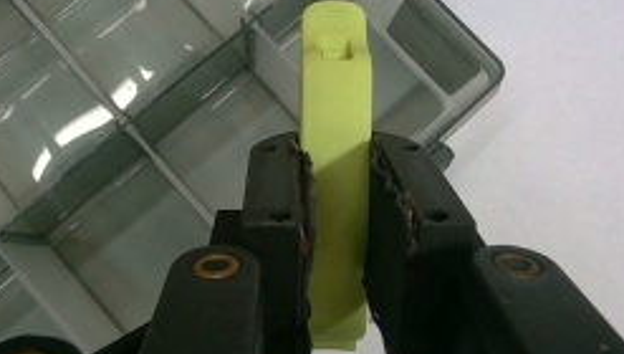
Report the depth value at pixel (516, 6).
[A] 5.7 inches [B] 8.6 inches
B
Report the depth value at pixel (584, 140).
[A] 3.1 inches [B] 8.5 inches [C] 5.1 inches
B
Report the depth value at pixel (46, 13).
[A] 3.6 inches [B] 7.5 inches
B
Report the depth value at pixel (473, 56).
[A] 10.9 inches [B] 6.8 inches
B
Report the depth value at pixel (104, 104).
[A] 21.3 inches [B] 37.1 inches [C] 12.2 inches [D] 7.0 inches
D
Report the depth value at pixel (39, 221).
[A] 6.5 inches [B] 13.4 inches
A
